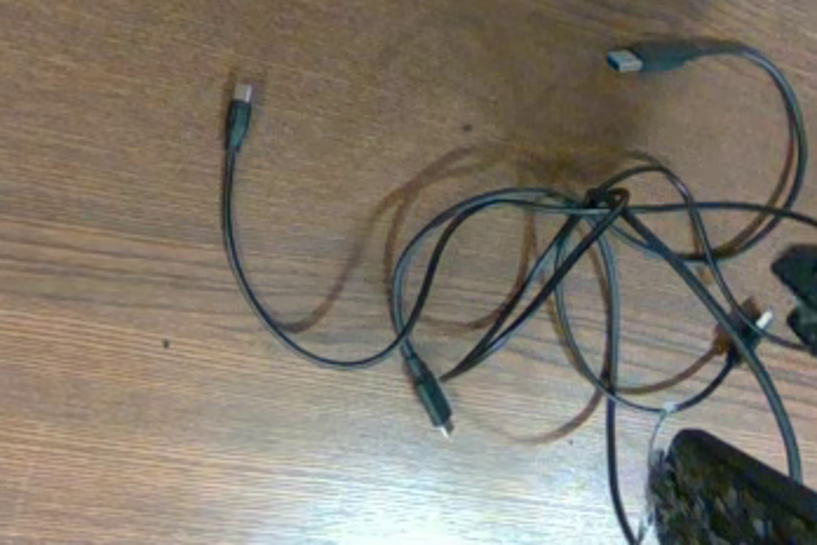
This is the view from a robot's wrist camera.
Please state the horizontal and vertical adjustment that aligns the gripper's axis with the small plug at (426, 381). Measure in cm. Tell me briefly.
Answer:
Go 5.5 cm to the right and 16.6 cm down.
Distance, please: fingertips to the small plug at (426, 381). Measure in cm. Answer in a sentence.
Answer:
The small plug at (426, 381) is located 27.6 cm from the end effector's fingertips.
